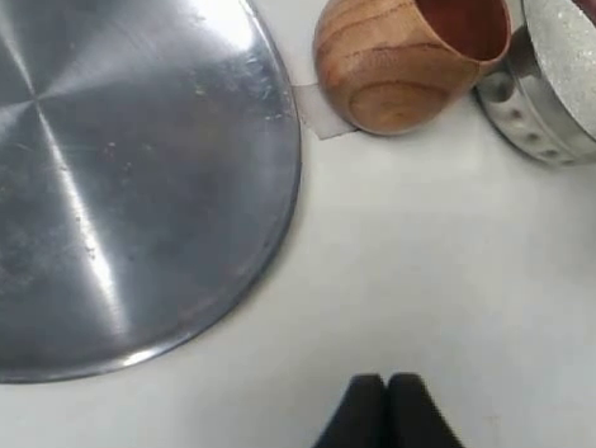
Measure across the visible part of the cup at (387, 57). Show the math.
True size ≈ 8.6 cm
Opposite edges: (315, 57), (501, 57)
Apparent size = 501 - 315 = 186 px
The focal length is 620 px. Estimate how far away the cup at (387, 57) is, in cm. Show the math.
Distance = focal length * true size / apparent size = 620 * 8.6 / 186 = 28.7 cm
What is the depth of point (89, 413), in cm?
20.9
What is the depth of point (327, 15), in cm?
29.1
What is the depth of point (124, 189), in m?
0.232
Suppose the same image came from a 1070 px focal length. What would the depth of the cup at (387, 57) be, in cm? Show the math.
Distance = focal length * true size / apparent size = 1070 * 8.6 / 186 = 49.5 cm
